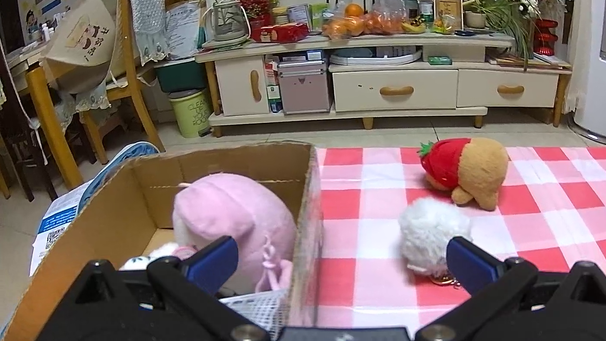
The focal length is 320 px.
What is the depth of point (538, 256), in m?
0.256
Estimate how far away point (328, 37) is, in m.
1.154
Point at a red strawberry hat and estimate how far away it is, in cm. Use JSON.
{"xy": [447, 160], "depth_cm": 32.5}
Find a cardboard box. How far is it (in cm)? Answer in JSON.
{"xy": [130, 189], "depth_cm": 27.5}
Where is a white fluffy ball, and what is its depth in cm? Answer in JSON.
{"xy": [432, 233], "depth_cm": 24.0}
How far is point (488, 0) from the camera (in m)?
1.225
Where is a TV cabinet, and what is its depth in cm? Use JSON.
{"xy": [389, 77], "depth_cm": 124.2}
